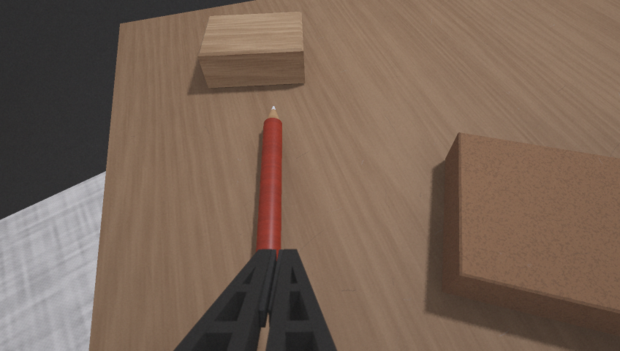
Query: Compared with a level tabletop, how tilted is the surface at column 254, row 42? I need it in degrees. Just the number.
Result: 0
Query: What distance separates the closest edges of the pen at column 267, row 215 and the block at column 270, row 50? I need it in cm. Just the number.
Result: 3
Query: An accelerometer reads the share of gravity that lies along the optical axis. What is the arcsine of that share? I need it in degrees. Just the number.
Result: 54
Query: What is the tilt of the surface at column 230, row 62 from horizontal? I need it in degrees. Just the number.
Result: 90
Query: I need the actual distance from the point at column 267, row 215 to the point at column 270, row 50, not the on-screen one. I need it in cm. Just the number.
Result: 11
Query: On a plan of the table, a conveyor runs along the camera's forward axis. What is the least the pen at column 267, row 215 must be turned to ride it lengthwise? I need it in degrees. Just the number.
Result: 0
